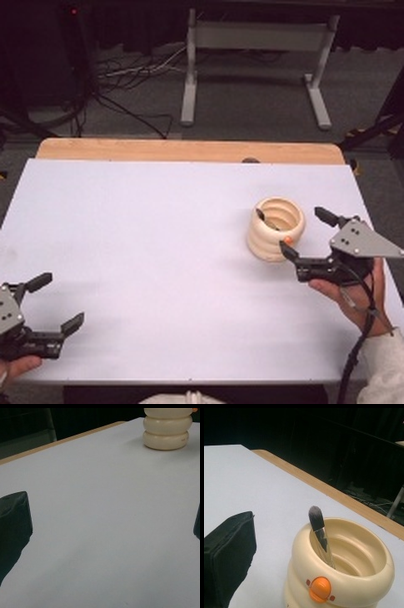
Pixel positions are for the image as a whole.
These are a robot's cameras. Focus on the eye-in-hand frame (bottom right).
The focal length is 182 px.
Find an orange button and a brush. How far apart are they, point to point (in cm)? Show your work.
Orange button: at (321, 588), depth ≈ 14.0 cm
Brush: at (320, 533), depth ≈ 18.4 cm
Difference across the image ≈ 3.7 cm
Depth difference = 18.4 - 14.0 = 4.4 cm
Distance = √(difference across the image² + depth difference²) = √(3.7² + 4.4²) = 5.7 cm
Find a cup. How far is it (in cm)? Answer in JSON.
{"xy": [339, 574], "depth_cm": 14.4}
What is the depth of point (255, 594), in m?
0.214
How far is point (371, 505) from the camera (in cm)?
198.3
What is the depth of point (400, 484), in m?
1.900
